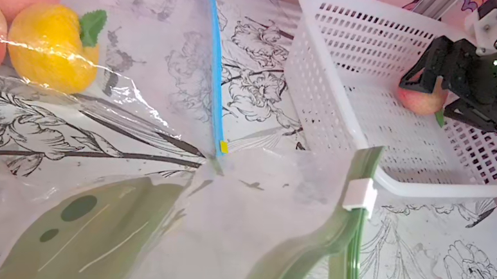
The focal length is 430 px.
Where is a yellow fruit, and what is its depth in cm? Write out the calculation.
Position in the image: (51, 58)
Edges: (42, 84), (67, 8)
Apparent size = √((67 − 42)² + (84 − 8)²) = 80 px
True size ≈ 6.2 cm
Depth = focal length × true size ÷ apparent size = 430 × 6.2 ÷ 80 = 33.3 cm
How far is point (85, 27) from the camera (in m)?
0.364
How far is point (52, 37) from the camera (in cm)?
34.4
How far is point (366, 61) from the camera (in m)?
0.626
